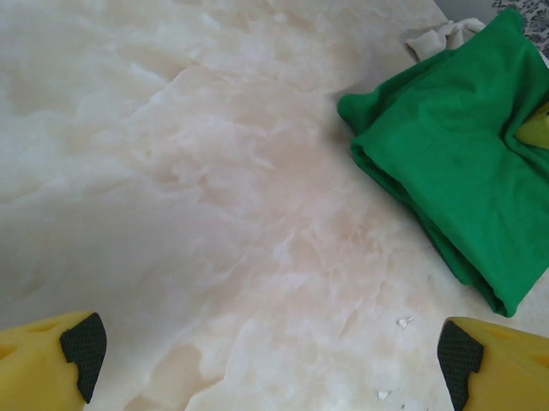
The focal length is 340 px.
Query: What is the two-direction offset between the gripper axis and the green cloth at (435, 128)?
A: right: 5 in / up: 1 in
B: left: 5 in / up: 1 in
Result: A
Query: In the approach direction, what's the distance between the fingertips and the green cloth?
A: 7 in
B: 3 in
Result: A
